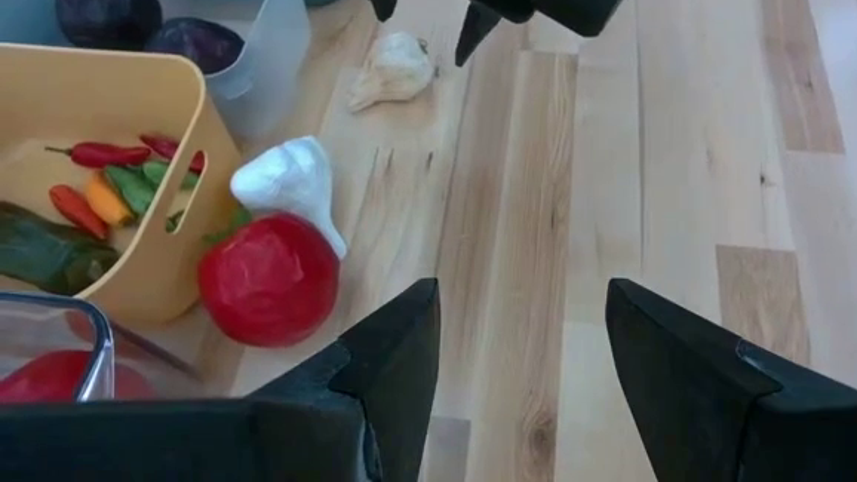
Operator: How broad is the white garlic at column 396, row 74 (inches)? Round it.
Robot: Approximately 2in.
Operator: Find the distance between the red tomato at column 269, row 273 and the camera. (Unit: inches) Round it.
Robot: Approximately 9in.
